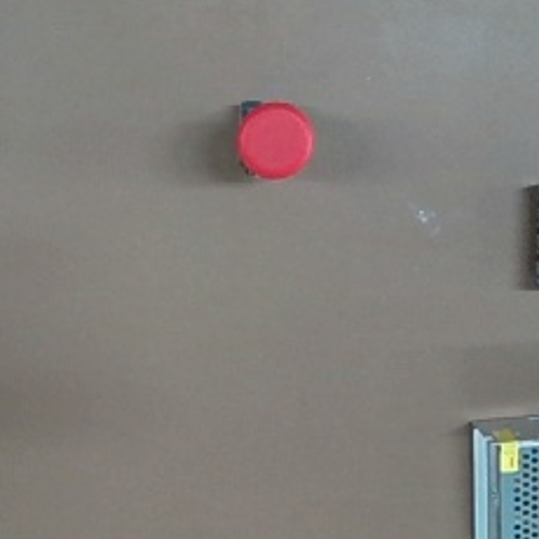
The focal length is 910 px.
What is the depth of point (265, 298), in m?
0.547
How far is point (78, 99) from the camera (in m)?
0.523
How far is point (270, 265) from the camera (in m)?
0.543
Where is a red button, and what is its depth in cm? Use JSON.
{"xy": [273, 139], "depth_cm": 45.4}
